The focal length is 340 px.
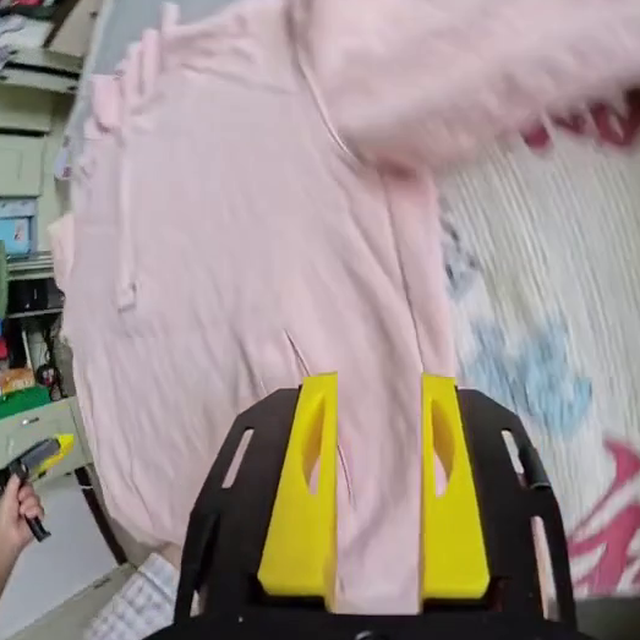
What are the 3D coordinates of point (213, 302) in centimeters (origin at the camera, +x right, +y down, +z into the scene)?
(-11.3, -2.0, 36.0)

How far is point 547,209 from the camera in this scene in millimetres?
202

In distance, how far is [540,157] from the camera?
7.90 inches

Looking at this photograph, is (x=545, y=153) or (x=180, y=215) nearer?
(x=545, y=153)

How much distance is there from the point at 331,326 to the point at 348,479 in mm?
140

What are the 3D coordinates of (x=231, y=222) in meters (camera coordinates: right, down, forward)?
(-0.089, -0.098, 0.339)

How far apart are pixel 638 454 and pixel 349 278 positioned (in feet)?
0.896

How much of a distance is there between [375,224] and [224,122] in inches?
8.31

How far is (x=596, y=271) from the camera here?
0.187m

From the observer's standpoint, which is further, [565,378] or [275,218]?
[275,218]

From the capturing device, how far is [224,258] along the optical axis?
1.138 feet

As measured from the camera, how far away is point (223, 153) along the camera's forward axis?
339mm

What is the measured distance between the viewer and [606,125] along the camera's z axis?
17.2 cm

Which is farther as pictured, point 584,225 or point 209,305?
point 209,305

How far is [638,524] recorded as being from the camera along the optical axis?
166 millimetres

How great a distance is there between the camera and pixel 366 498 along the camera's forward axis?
284 millimetres

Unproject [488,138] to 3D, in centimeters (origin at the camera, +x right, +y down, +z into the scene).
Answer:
(11.4, -13.6, 21.3)

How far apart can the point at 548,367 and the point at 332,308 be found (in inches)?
7.02

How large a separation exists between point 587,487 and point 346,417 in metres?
0.214

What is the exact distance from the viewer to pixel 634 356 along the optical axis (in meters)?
0.174

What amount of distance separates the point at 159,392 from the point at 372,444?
0.306 m
